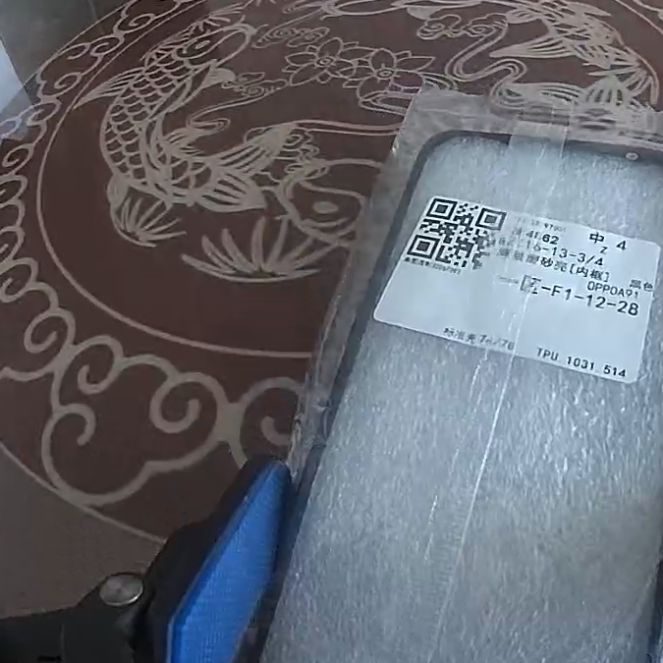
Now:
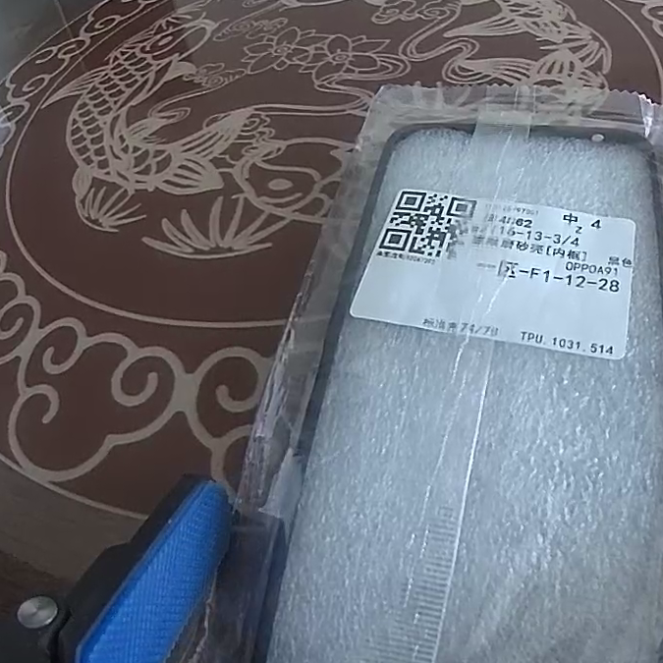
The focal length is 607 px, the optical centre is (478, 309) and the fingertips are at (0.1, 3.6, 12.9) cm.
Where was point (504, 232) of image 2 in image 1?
[530, 247]
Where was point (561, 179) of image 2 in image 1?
[592, 196]
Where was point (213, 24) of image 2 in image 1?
[252, 29]
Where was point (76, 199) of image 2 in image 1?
[111, 209]
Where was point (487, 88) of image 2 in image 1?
[532, 110]
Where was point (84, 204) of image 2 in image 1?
[120, 215]
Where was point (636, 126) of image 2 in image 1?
out of view
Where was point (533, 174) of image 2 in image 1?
[564, 190]
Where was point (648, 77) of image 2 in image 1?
out of view
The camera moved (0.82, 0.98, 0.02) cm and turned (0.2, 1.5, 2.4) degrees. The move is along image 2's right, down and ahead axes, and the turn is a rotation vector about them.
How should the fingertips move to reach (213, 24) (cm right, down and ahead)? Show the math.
Same point in image 1: (252, 29)
Lens distortion: too large to triangulate
Depth by eye: about 23.5 cm
Right of the camera: about -12.0 cm
Down from the camera: about -13.0 cm
From the fingertips = (right, down, depth) - fingertips = (-12.0, -13.0, 23.5) - (0.1, 3.6, 12.9) = (-12.1, -16.6, 10.6) cm
If I closed now, would that point be between the fingertips? no
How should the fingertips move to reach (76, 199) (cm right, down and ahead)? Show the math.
Same point in image 1: (111, 209)
Lens distortion: too large to triangulate
Depth by eye: about 17.1 cm
Right of the camera: about -13.7 cm
Down from the camera: about -3.7 cm
From the fingertips = (right, down, depth) - fingertips = (-13.7, -3.7, 17.1) - (0.1, 3.6, 12.9) = (-13.8, -7.3, 4.2) cm
If I closed now, would that point be between the fingertips? no
